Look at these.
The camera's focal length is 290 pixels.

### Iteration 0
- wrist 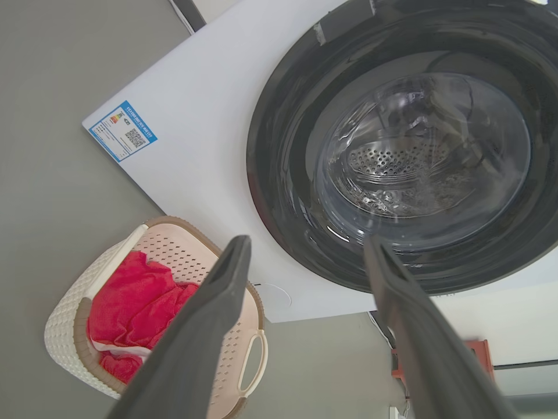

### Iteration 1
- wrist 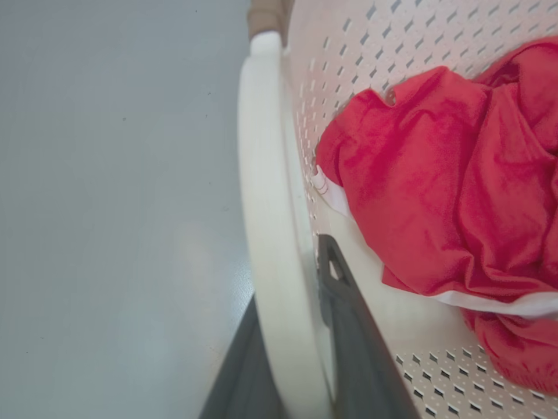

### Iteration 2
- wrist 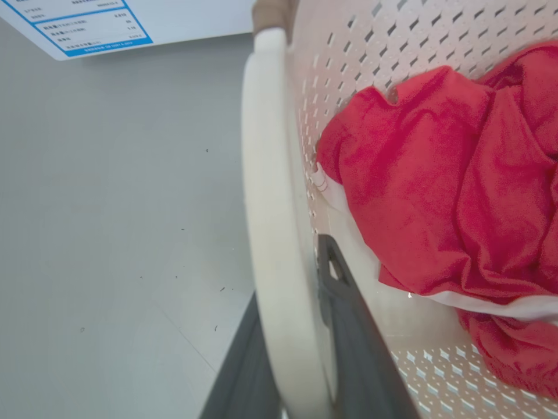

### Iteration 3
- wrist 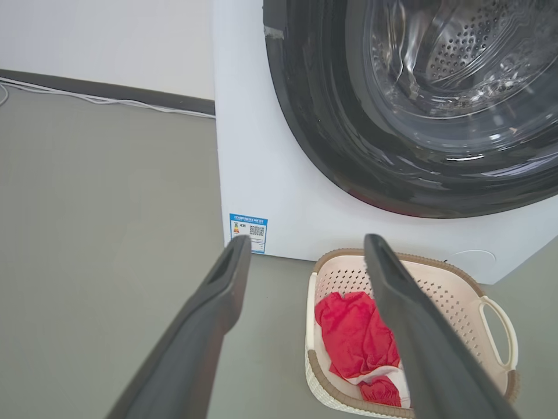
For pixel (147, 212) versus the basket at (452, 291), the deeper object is pixel (147, 212).
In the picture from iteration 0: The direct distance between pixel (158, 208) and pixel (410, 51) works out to 52.2 centimeters.
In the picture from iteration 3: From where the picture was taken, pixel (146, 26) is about 87.0 centimeters away.
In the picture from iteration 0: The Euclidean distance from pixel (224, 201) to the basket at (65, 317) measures 26.7 centimeters.
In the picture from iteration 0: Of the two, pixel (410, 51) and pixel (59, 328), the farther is pixel (59, 328).
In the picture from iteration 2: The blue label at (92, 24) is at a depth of 21.4 centimeters.
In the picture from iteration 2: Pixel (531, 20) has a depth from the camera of 13.3 centimeters.
